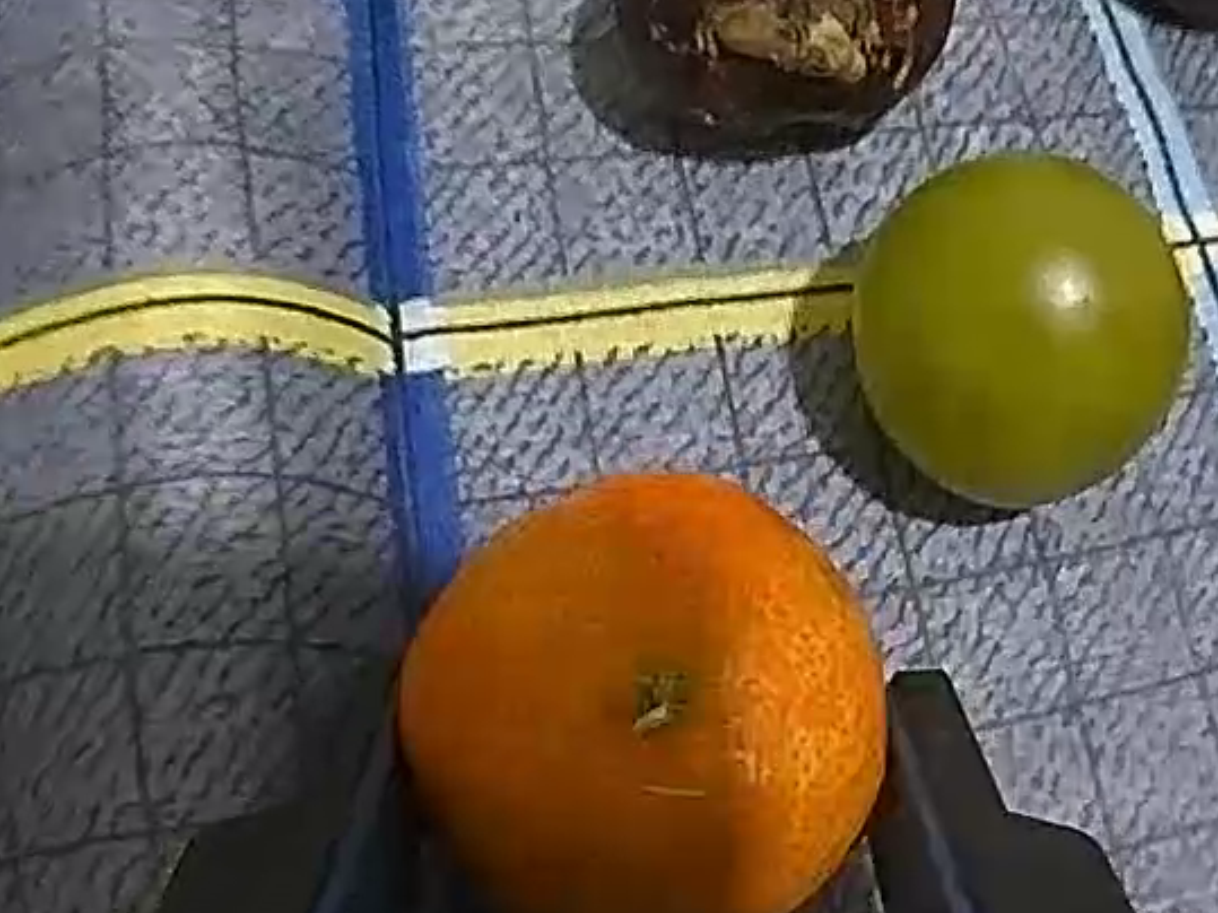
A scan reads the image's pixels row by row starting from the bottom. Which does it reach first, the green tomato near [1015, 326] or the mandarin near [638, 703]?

the mandarin

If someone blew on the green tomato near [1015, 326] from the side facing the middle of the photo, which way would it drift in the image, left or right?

right

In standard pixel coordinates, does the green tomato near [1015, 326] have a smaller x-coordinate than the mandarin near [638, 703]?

no

